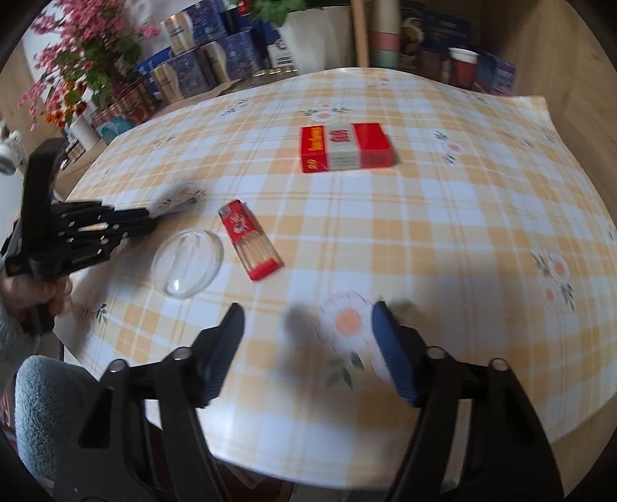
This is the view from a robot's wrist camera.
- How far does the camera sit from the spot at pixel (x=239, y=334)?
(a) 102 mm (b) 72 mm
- a
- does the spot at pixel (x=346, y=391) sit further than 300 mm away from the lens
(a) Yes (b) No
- b
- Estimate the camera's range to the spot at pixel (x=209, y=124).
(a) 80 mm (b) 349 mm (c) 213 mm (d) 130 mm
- b
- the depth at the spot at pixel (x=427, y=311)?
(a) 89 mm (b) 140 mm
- b
